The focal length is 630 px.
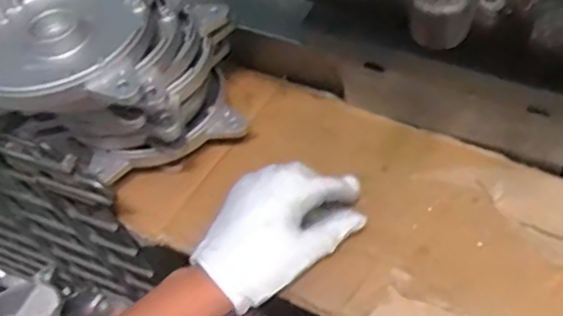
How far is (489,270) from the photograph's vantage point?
1.582 feet

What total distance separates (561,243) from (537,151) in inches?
3.41

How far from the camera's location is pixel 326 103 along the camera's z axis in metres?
0.604

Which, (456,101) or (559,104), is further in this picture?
(456,101)

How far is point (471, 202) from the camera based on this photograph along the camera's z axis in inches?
20.43

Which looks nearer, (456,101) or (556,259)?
(556,259)

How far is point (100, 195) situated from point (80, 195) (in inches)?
0.85

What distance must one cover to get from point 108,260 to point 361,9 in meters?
0.373

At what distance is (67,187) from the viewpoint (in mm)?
528

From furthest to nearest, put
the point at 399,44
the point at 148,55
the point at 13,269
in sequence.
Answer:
the point at 13,269
the point at 399,44
the point at 148,55

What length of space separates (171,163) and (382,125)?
19.5 cm

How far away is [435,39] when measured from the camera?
31.2 centimetres

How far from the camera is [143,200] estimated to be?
57.4 centimetres

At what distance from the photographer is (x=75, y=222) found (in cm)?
61.2

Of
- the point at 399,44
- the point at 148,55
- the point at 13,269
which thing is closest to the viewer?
the point at 148,55

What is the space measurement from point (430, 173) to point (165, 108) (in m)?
0.230

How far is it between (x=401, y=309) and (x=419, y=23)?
249 millimetres

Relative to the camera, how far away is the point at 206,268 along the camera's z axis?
1.587ft

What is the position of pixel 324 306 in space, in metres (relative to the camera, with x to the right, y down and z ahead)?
(0.034, 0.116, 0.490)

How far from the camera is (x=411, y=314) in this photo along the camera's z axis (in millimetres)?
470

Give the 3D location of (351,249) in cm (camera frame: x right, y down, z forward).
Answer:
(5.7, 7.4, 50.9)

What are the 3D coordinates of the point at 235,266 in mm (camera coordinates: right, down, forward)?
(-34, 81, 471)

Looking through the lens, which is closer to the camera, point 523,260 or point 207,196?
point 523,260
